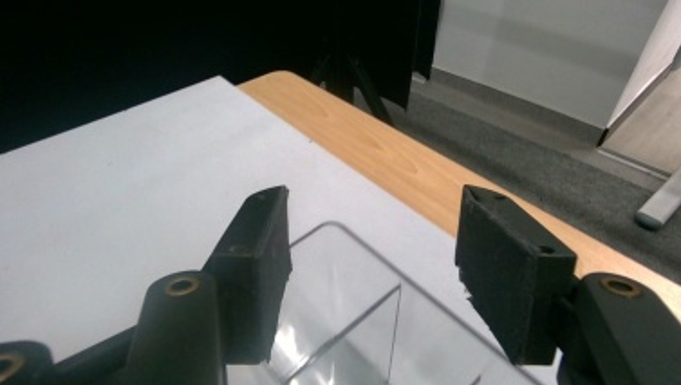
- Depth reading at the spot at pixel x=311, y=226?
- Looks like 12.3 inches.
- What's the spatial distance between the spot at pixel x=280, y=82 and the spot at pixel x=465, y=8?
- About 50.6 inches apart.
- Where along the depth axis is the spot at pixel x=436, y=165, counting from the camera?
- Approximately 15.7 inches.
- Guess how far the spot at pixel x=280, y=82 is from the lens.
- 21.0 inches or so.
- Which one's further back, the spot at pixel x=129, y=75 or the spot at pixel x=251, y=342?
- The spot at pixel x=129, y=75 sits farther back.
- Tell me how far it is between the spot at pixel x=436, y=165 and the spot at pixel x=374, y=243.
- approx 5.4 inches
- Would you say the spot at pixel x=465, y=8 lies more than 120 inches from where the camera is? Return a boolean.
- False
